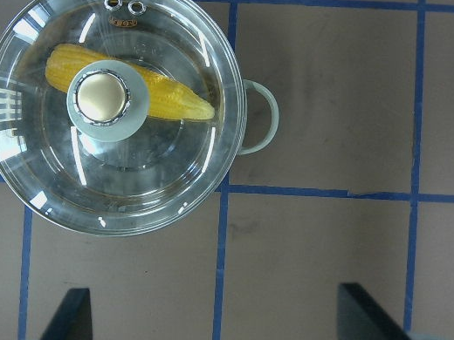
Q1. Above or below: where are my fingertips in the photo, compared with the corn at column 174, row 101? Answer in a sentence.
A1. The fingertips appear below the corn at column 174, row 101 in the photo.

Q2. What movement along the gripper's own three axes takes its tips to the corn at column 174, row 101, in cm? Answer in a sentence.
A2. Move 2.0 cm to the left, 7.9 cm up and 26.6 cm forward.

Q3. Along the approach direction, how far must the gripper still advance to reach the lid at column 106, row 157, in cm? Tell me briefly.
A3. About 30.4 cm.

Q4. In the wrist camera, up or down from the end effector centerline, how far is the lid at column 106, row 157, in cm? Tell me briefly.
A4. 1.6 cm up relative to the gripper axis.

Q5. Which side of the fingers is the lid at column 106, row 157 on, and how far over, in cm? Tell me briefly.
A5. Estimate: 9.9 cm to the left.

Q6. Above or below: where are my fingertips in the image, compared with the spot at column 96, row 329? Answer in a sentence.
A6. In the image, the fingertips are above the spot at column 96, row 329.

